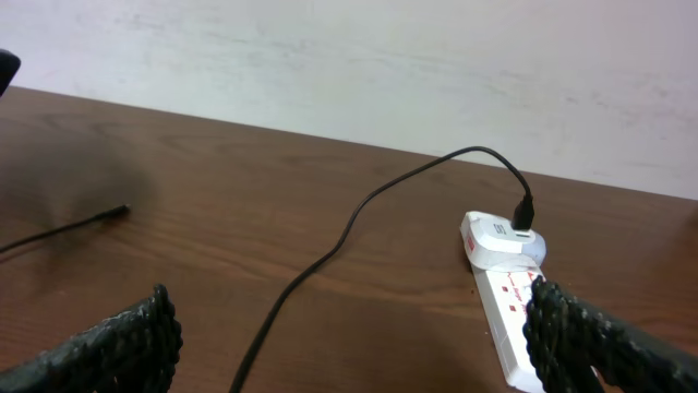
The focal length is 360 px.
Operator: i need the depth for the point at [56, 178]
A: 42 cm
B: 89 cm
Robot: A
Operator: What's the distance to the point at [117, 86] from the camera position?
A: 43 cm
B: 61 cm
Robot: B
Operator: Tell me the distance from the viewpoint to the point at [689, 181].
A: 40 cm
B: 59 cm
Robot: B
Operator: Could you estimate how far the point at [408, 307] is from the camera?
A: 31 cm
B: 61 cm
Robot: A
